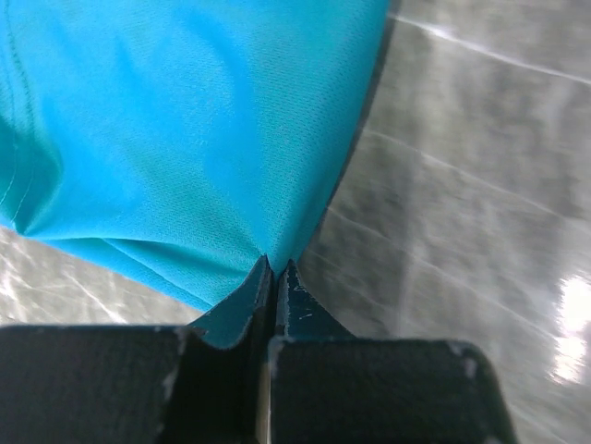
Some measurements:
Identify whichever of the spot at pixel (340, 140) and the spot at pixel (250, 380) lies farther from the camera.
the spot at pixel (340, 140)
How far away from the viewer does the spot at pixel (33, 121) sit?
about 20.6 centimetres
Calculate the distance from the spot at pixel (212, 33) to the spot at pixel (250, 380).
about 14.5 centimetres
